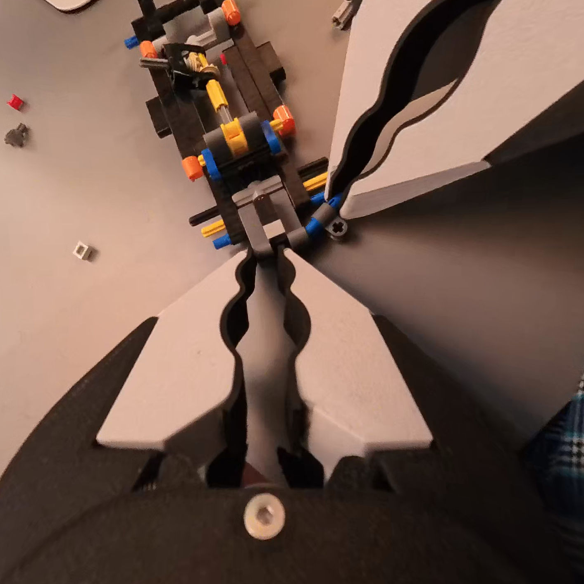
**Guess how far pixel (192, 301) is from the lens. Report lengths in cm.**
approx. 9.9 centimetres

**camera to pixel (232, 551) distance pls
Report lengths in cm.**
approx. 4.6 centimetres

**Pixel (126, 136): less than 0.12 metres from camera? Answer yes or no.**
no

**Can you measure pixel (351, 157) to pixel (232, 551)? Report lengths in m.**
approx. 0.119 metres

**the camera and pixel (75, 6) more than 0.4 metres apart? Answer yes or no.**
no

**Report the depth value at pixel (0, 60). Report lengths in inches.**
approx. 9.3 inches

